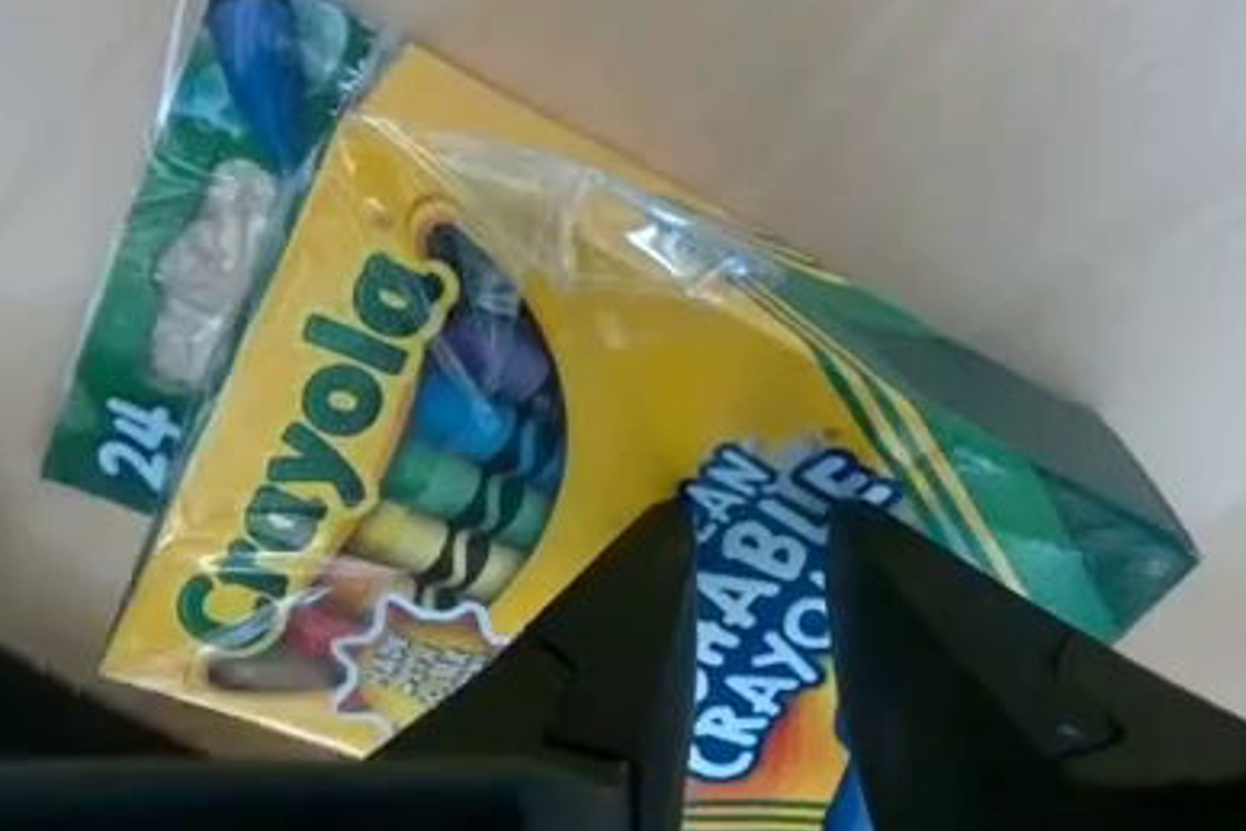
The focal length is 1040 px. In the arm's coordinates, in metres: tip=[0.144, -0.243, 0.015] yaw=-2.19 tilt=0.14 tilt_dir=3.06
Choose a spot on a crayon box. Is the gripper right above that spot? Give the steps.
Crayon box: pixel (486, 479)
Where the gripper would land: (751, 554)
Gap right in the image ≈ -0.028 m
Gap up in the image ≈ 0.008 m
Image right, in the arm's axes = (cos(yaw), sin(yaw)) = (cos(-2.19), sin(-2.19)) = (-0.580, -0.814)
Image up, in the arm's axes = (-sin(yaw), cos(yaw)) = (0.814, -0.580)
Move = gap right * image right + gap up * image up = -0.028 * (-0.580, -0.814) + 0.008 * (0.814, -0.580) = (0.023, 0.018) m
Goal = tip + move = (0.144, -0.243) + (0.023, 0.018) = (0.167, -0.225) m
Distance to move = sqrt(0.023^2 + 0.018^2) = 0.029 m
Lined up (within 0.02 m)? 0.029 >= 0.02, so no
